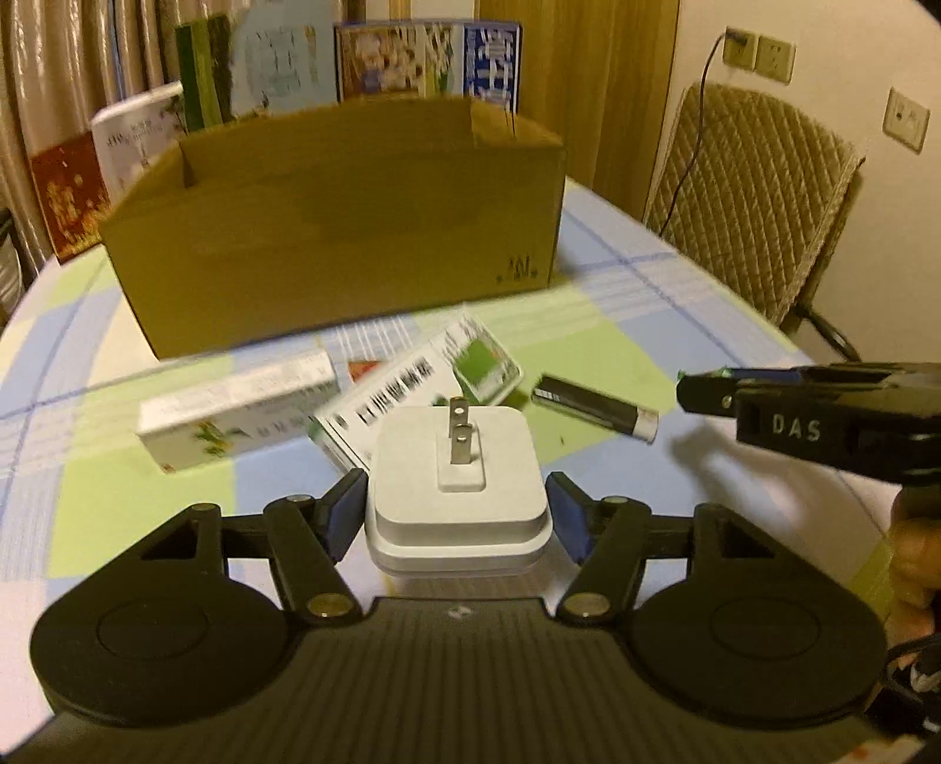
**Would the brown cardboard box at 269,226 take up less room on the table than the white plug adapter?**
no

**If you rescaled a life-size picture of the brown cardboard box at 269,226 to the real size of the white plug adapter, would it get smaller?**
yes

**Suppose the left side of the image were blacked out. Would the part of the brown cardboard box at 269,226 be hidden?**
yes

